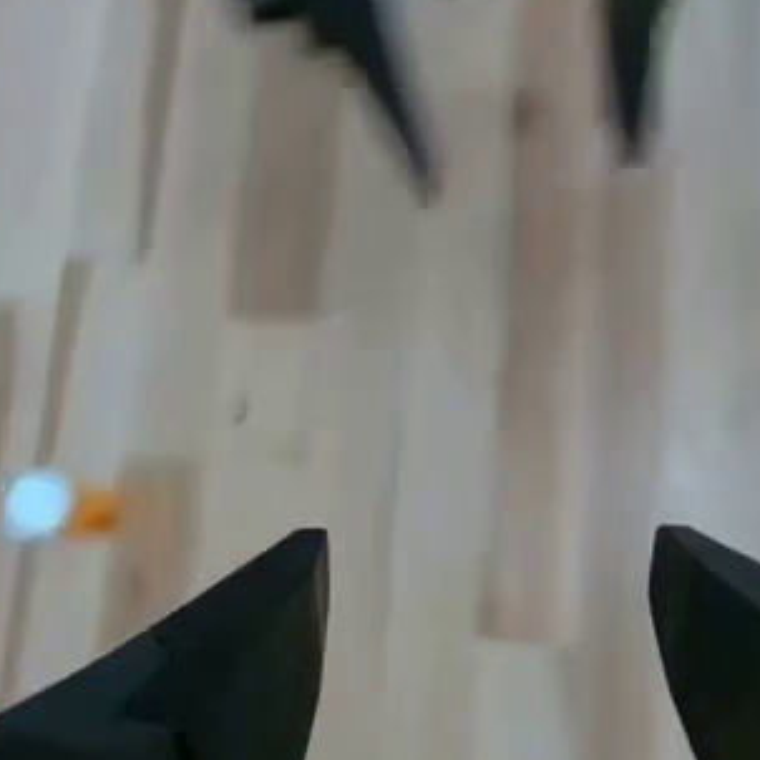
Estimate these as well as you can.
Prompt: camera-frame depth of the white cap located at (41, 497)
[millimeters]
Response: 330

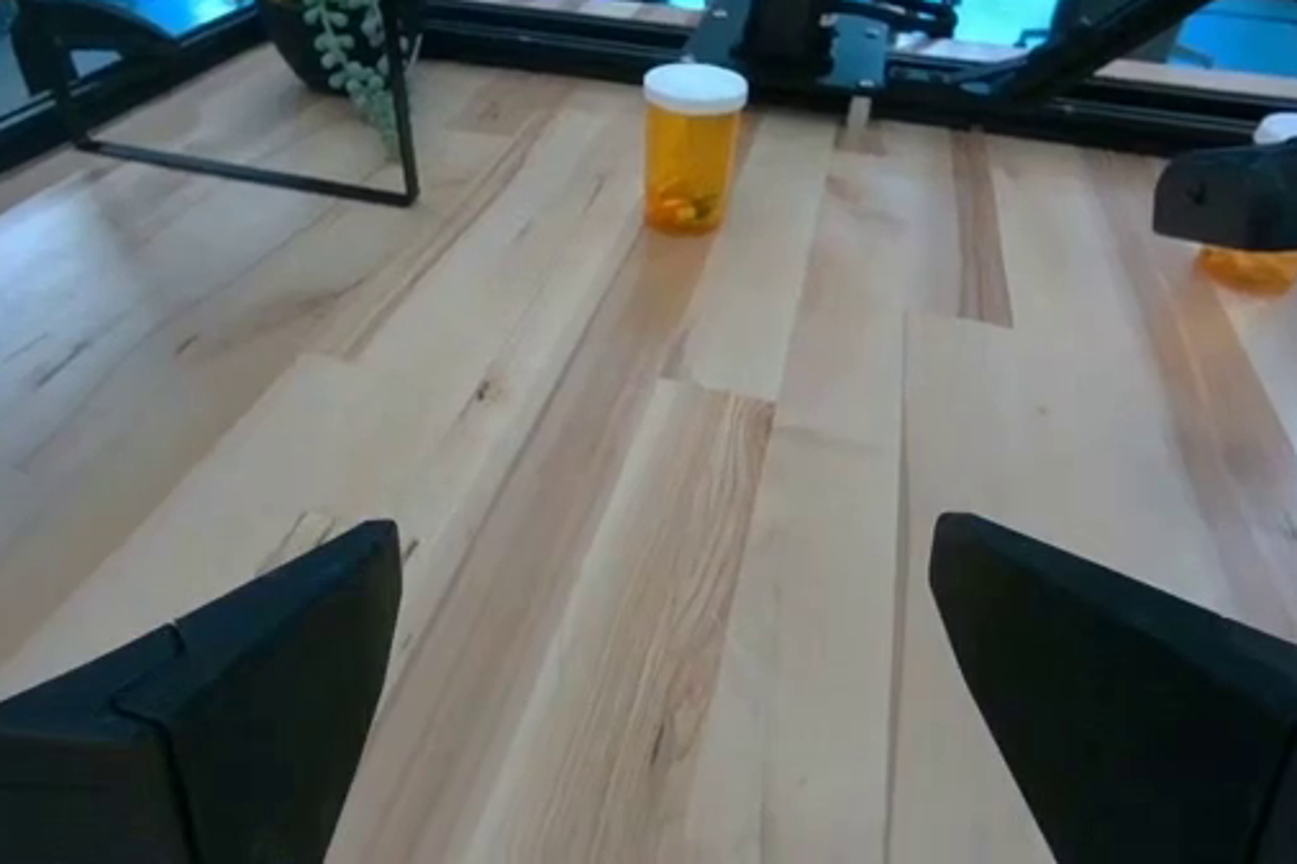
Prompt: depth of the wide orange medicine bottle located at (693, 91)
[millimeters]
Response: 357

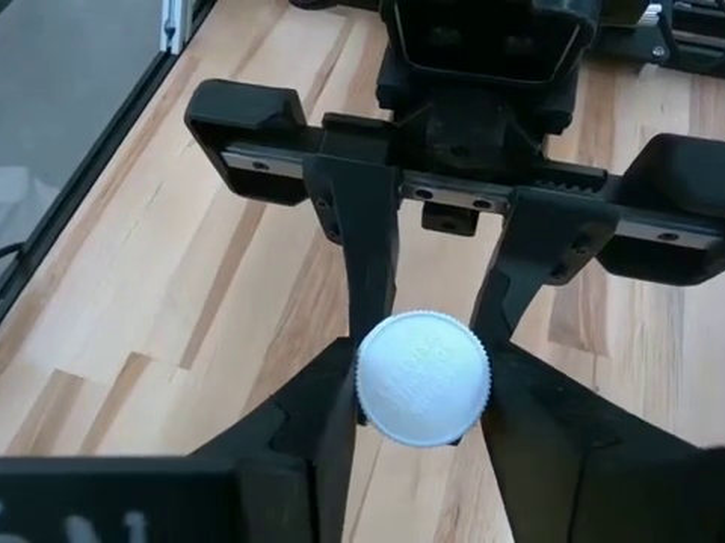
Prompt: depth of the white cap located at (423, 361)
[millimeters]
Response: 93

